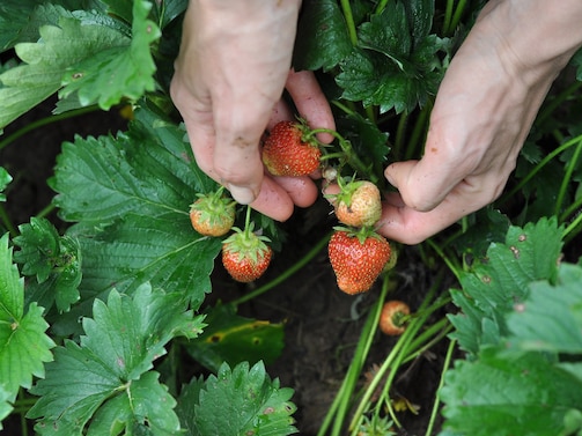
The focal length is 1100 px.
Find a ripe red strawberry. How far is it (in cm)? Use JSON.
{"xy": [358, 259], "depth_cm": 54.9}
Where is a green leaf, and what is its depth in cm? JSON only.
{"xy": [134, 211], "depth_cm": 60.3}
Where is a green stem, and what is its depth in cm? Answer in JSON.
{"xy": [348, 382], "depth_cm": 63.9}
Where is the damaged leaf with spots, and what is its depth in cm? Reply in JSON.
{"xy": [233, 419], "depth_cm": 56.3}
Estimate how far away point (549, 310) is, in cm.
43.8
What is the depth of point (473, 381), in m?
0.464
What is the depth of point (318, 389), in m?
0.687
